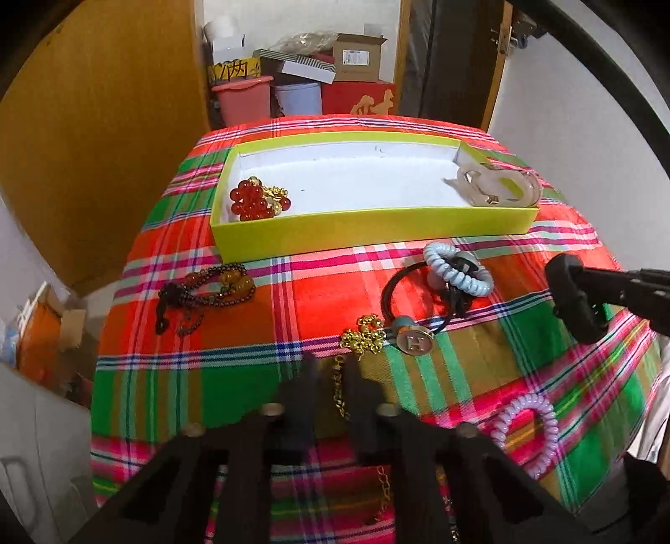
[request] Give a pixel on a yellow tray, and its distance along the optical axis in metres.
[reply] 377,228, 0.166 m
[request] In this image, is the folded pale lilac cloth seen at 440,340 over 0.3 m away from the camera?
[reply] No folded pale lilac cloth visible.
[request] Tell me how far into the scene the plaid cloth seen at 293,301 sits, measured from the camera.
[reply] About 0.151 m.
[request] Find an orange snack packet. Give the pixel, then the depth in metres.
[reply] Can't see any orange snack packet.
